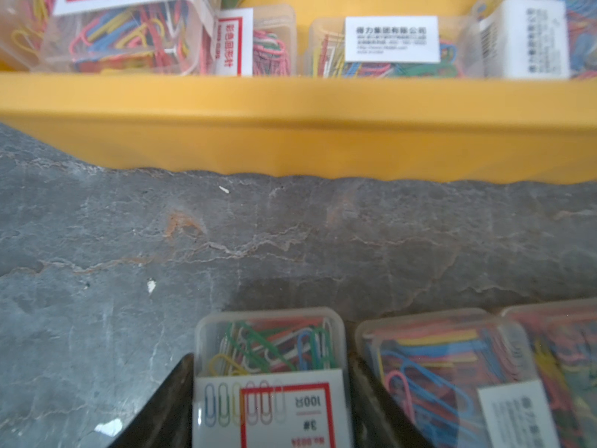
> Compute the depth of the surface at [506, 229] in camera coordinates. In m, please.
0.121 m
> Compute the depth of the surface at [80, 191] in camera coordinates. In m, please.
0.114 m
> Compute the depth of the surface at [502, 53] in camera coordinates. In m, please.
0.106 m
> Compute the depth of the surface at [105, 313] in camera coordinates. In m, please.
0.104 m
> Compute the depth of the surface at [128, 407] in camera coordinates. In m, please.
0.098 m
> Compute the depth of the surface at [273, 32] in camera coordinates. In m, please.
0.106 m
